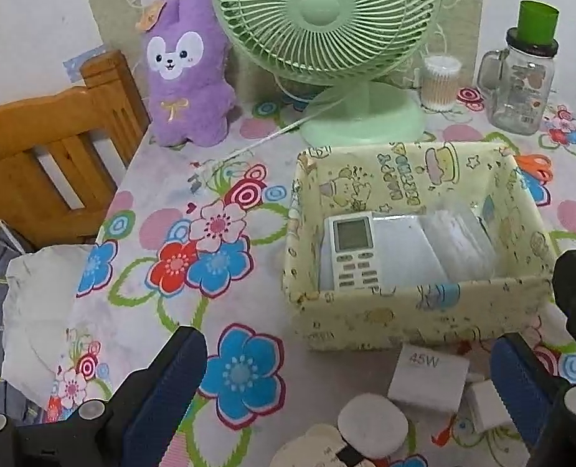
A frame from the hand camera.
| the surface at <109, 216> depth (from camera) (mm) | 478 |
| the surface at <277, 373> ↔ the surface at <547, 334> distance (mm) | 242 |
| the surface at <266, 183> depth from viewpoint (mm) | 463 |
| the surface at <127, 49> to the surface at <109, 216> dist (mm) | 273 |
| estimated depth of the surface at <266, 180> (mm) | 467 |
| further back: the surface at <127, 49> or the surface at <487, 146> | surface at <127, 49> |
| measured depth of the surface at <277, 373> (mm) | 310 |
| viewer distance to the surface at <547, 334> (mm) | 276 |
